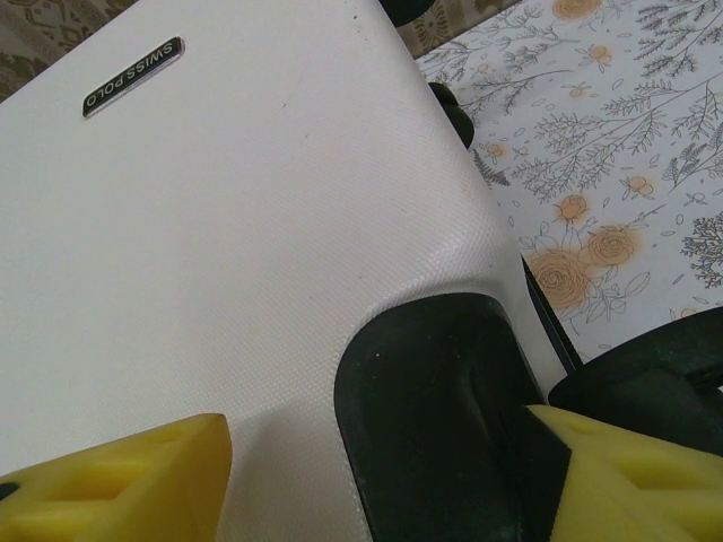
- the spot at pixel 699,208 / the spot at pixel 495,217 distance (cm): 26.4
- the spot at pixel 268,507 camera depth (cm): 9.8
- more remote of the spot at pixel 164,347 and the spot at pixel 395,429: spot at pixel 164,347
- deeper of the spot at pixel 235,357 and the spot at pixel 0,283: spot at pixel 0,283
- depth to the spot at pixel 699,208 (cm): 28.2
- sensor-to-spot at pixel 495,217 distance (cm): 9.8
- point-to-point distance the spot at pixel 164,347–the spot at pixel 235,357 (cm): 2.5
